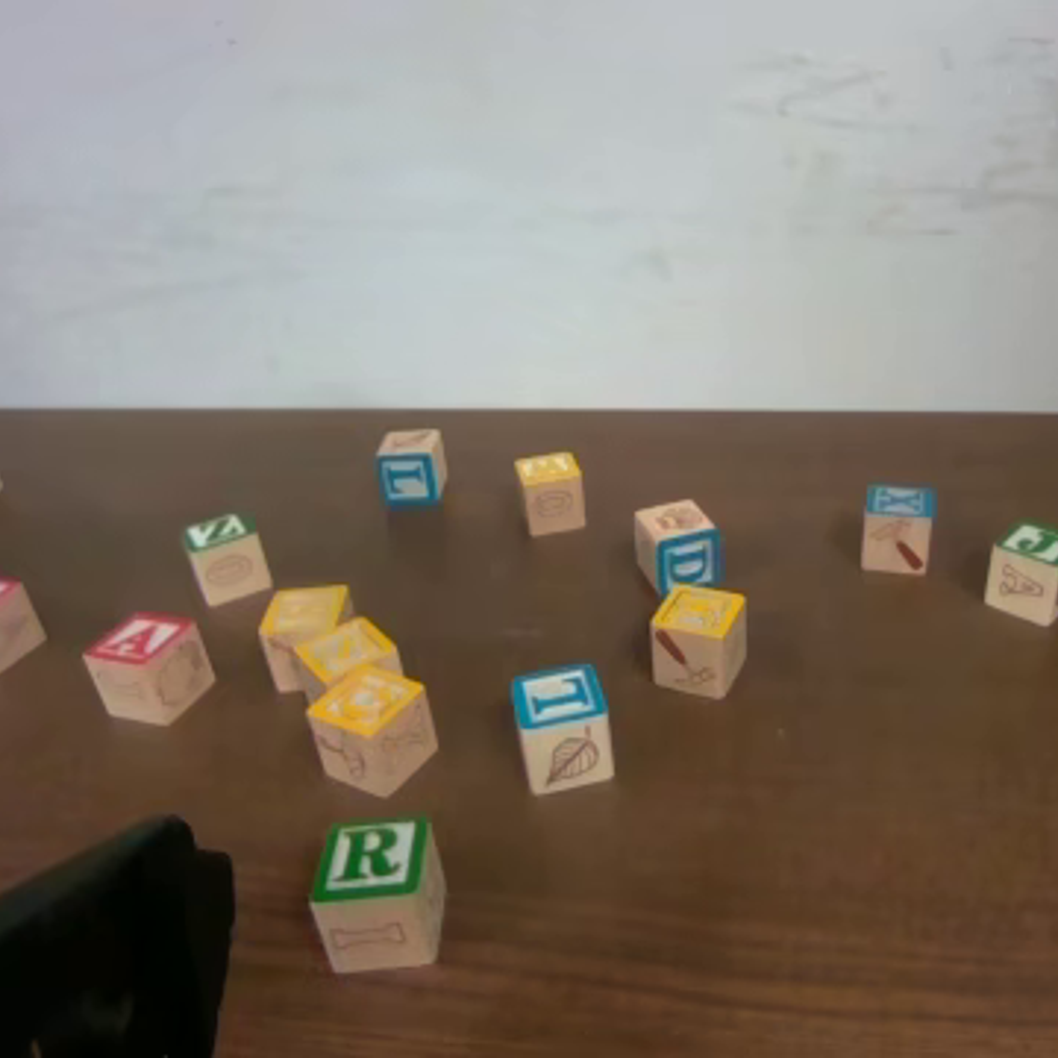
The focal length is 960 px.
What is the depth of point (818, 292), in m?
0.598
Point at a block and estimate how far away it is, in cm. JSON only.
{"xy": [374, 900], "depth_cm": 26.7}
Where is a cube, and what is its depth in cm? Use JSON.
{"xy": [556, 695], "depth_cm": 33.7}
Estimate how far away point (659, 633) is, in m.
0.377
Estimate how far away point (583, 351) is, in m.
0.631
